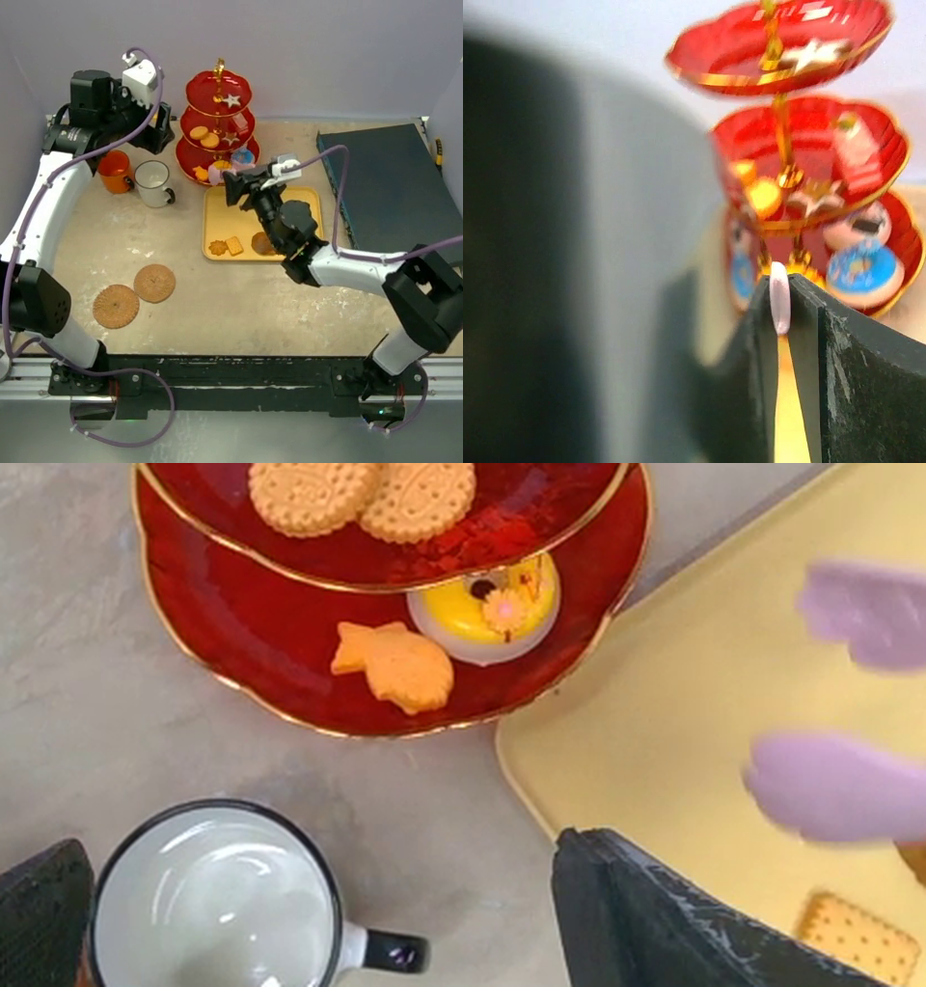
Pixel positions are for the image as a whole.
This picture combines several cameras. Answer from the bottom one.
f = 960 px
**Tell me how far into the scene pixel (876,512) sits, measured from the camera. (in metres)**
~0.480 metres

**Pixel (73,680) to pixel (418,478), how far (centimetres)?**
~21.0 centimetres

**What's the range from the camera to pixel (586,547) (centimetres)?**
~45.1 centimetres

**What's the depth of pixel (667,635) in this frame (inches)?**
~18.1 inches

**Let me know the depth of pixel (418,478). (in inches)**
~13.3 inches

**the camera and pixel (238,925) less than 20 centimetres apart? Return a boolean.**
false

